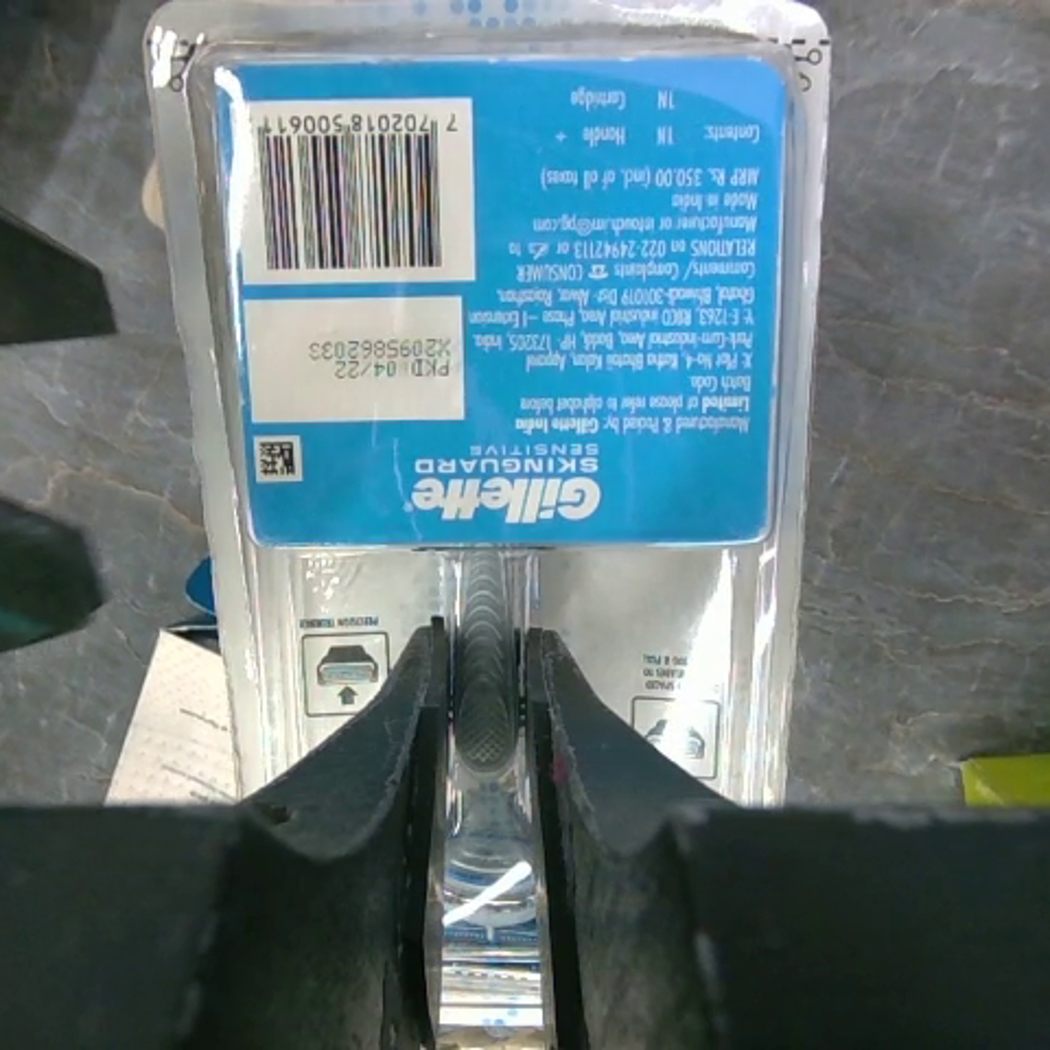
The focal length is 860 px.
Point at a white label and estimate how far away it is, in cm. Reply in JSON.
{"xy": [327, 359], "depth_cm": 12.7}
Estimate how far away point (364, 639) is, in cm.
15.5
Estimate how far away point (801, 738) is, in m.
0.30
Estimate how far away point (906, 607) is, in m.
0.29
